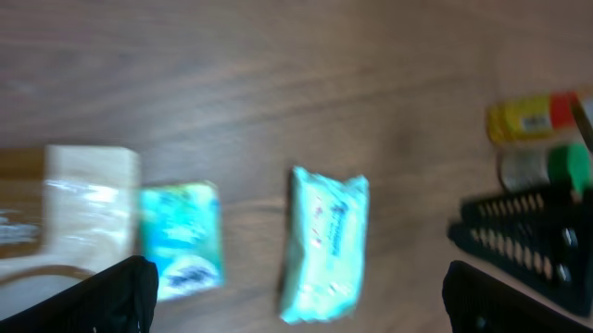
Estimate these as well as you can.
> Imagine a barrier running down the right edge of the frame. Which would be nearer to it sideways, the barcode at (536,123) or the teal tissue pack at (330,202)?
The barcode.
> Ranked by vertical place in the image, with rank 1 nearest the top edge, which of the barcode or the teal tissue pack has the higher-numbered rank?
The teal tissue pack.
> Suppose the robot is aiming for the teal tissue pack but is positioned above the barcode by mistake. To fix this, should it move right or left?
Left.
> A robot reported the teal tissue pack as the more distant object compared with the barcode. Was that report accurate?
No.
> Which would a lidar pulse from the camera bounce back from sooner: the barcode or the teal tissue pack?
The teal tissue pack.
> If this photo were turned upside down, which would then appear lower in it: the teal tissue pack or the barcode?
The barcode.
